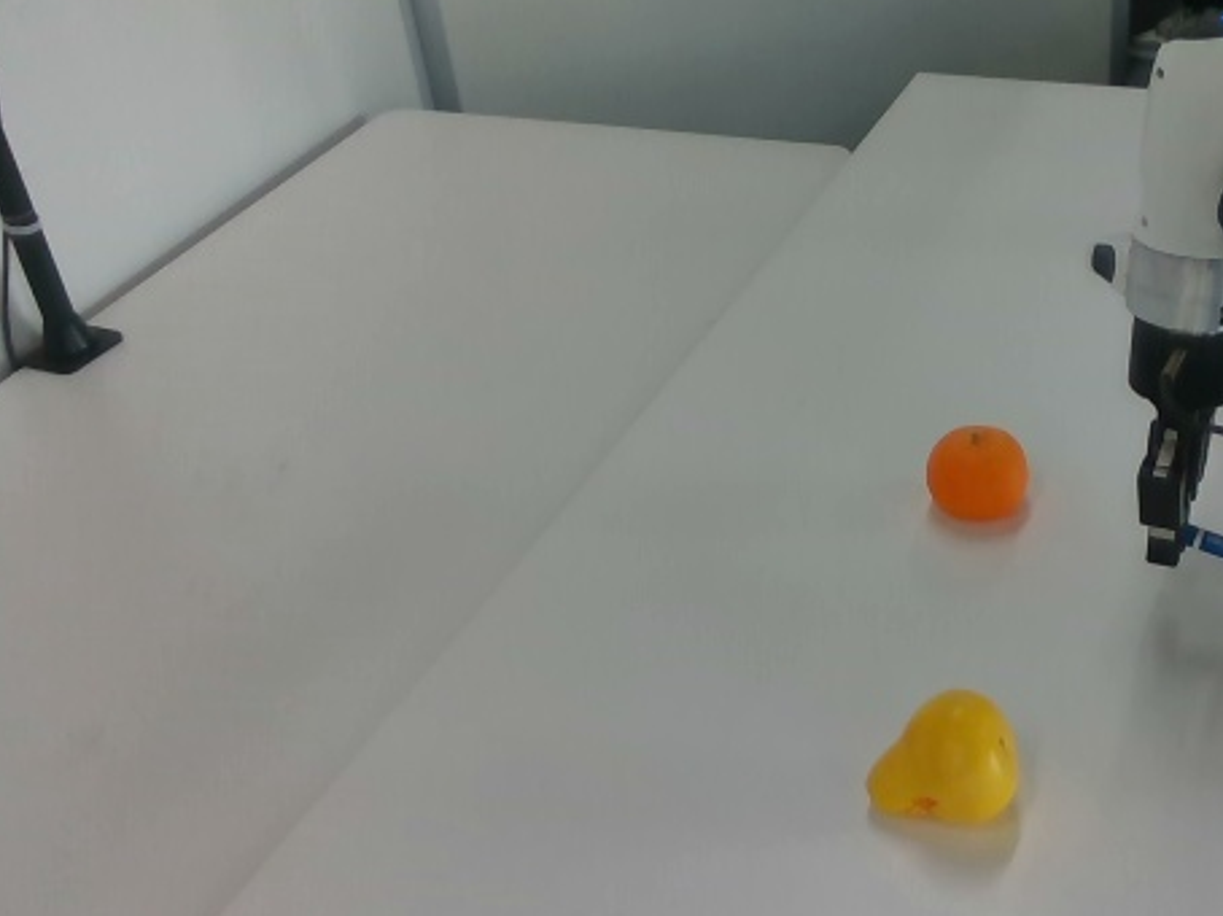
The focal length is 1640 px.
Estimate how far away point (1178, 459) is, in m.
1.03
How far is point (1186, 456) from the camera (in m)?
1.04
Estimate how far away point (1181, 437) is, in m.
1.02
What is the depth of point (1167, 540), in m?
1.08
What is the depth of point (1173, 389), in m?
1.01
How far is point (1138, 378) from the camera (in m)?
1.03
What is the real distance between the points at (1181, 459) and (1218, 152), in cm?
20.1
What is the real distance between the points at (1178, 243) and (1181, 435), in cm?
12.5
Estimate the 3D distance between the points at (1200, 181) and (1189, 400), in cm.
14.1
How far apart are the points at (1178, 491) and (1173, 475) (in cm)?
1.3
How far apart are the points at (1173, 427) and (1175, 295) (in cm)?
9.0
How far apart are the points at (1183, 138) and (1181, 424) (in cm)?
18.1
